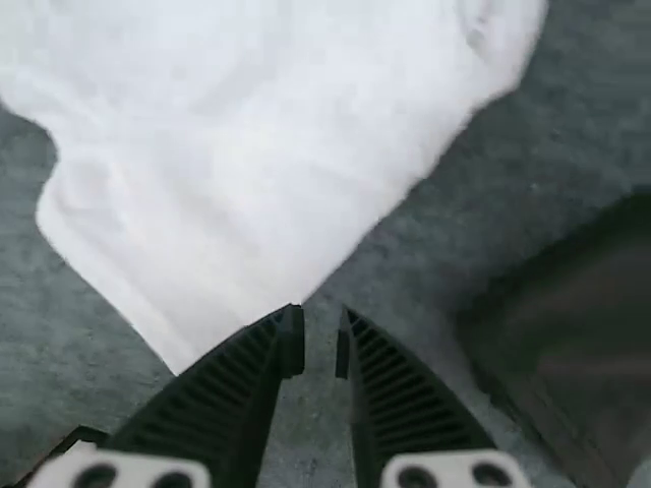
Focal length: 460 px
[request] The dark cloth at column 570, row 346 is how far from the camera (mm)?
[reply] Approximately 236mm
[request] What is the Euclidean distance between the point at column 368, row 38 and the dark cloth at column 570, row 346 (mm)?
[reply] Approximately 182mm
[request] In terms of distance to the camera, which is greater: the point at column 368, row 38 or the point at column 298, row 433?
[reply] The point at column 298, row 433
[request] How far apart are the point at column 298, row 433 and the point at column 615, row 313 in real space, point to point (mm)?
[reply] Approximately 181mm
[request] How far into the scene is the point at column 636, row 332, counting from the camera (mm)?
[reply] Approximately 242mm
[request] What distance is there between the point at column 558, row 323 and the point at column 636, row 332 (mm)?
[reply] Approximately 47mm
